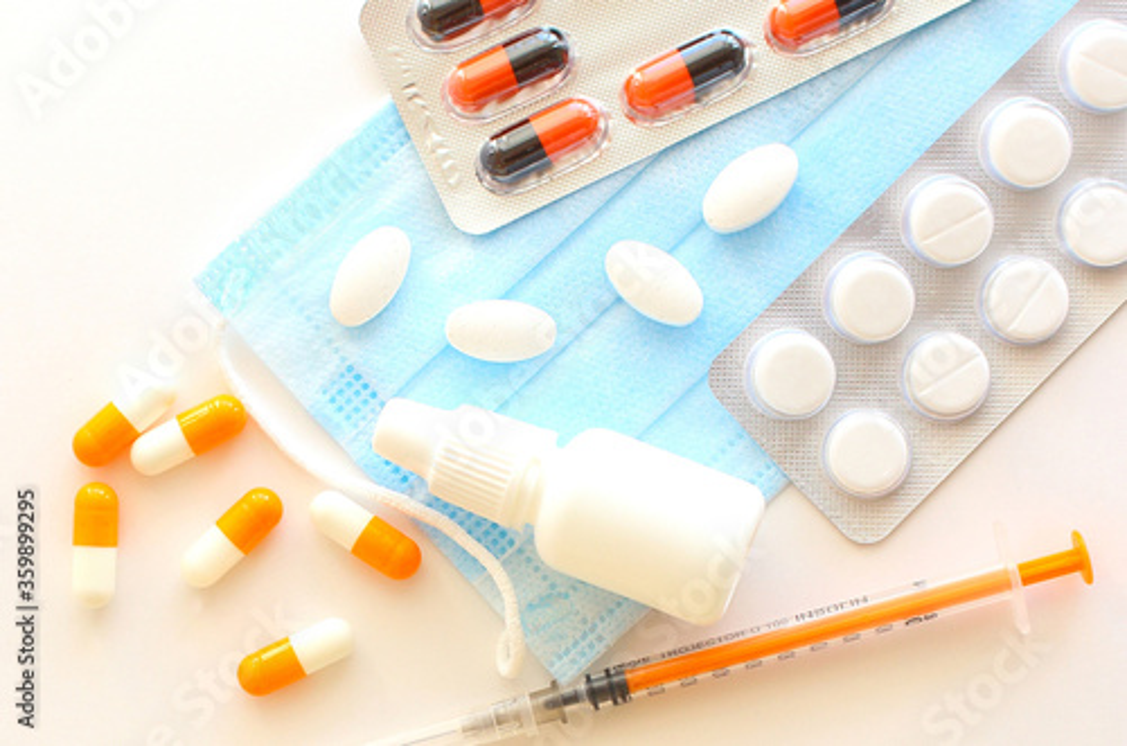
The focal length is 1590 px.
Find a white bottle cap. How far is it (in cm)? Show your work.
Location: (465, 454)
Edges: (377, 422), (524, 476)
Span in the image = √((524 - 377)² + (476 - 422)²) = 157 px
Physical span ≈ 2.6 cm
Distance from the camera = focal length × physical span / span in the image = 1590 × 2.6 / 157 = 26.3 cm
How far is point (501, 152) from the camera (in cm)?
27.6
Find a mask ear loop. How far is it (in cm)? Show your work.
Location: (384, 496)
Edges: (217, 343), (524, 632)
Span in the image = √((524 - 217)² + (632 - 343)²) = 422 px
Physical span ≈ 7.3 cm
Distance from the camera = focal length × physical span / span in the image = 1590 × 7.3 / 422 = 27.5 cm
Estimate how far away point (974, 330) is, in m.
0.279
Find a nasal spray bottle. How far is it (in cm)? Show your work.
Location: (589, 503)
Edges: (377, 422), (742, 562)
Span in the image = √((742 - 377)² + (562 - 422)²) = 391 px
Physical span ≈ 6.4 cm
Distance from the camera = focal length × physical span / span in the image = 1590 × 6.4 / 391 = 26.0 cm
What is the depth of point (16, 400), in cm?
28.3
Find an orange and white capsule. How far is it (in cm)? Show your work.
Location: (95, 546)
Edges: (93, 607), (98, 483)
Span in the image = √((98 - 93)² + (607 - 483)²) = 124 px
Physical span ≈ 2.2 cm
Distance from the camera = focal length × physical span / span in the image = 1590 × 2.2 / 124 = 28.2 cm
